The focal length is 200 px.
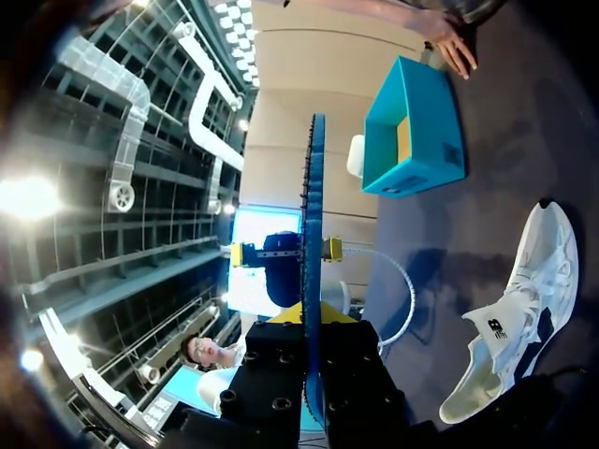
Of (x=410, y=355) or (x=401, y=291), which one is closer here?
(x=410, y=355)

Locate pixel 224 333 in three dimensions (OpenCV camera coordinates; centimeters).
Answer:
(-318.7, 371.4, 587.4)

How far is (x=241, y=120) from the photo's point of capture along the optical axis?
525.7 cm

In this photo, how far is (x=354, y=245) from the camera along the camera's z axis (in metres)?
2.024

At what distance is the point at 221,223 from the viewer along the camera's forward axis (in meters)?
6.119

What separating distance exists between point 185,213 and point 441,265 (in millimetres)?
6226

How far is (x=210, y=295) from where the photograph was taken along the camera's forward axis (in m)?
6.238

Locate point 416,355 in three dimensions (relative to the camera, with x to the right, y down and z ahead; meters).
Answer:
(0.268, 0.324, 0.379)

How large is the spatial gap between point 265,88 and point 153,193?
382.3cm

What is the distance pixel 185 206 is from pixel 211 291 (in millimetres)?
3216

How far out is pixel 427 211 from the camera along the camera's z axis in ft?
1.513

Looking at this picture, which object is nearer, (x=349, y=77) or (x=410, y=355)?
(x=410, y=355)

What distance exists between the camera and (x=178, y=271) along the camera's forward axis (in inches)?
173.92

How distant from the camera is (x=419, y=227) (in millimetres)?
499

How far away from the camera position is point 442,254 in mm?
379

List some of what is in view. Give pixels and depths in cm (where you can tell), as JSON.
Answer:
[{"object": "shoe", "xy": [519, 300]}, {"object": "insole", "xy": [314, 234], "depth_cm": 8.0}]

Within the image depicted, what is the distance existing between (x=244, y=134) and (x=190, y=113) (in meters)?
2.249

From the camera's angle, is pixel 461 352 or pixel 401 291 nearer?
pixel 461 352
